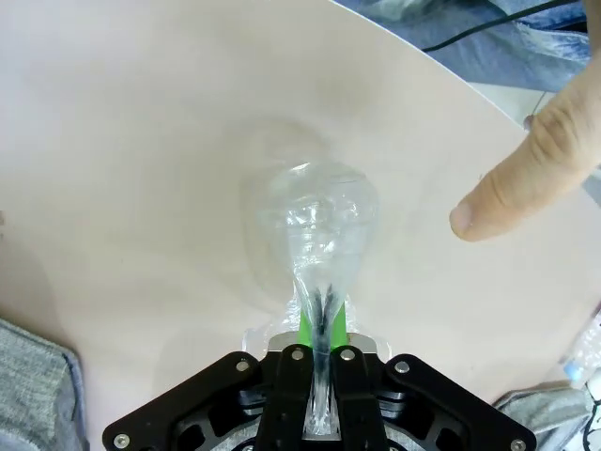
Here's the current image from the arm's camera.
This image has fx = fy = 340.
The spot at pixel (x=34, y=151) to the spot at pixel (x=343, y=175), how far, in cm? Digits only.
17.3

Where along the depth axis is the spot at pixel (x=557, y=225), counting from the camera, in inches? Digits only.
9.5

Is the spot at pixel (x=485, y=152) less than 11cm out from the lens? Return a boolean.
False

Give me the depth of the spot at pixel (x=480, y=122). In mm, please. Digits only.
186

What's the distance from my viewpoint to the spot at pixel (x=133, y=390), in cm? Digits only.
21.8

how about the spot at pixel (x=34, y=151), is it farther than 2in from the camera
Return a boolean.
True

